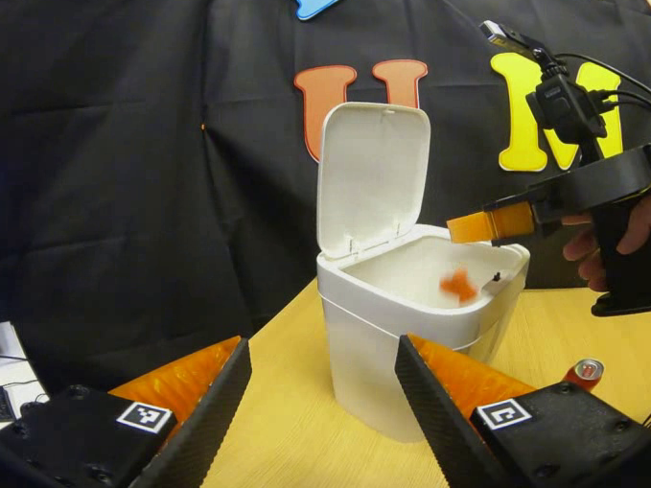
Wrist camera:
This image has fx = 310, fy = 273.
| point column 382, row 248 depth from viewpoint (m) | 0.39 |
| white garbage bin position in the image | column 388, row 343 |
